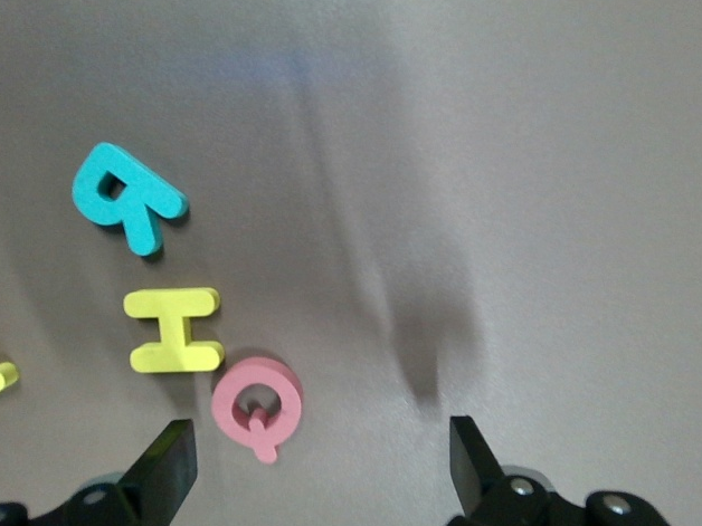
* **distance camera to pixel (x=294, y=279):** 15.8 centimetres
* **Distance (pixel (x=294, y=279), pixel (x=541, y=326)):** 9.5 centimetres
* **pixel (x=395, y=230) / pixel (x=512, y=400) distance:** 8.1 centimetres
* **pixel (x=395, y=230) distance from viewpoint:** 15.6 centimetres
* **measured depth of pixel (x=404, y=218):** 15.6 centimetres
* **viewer distance to pixel (x=22, y=417):** 16.4 centimetres
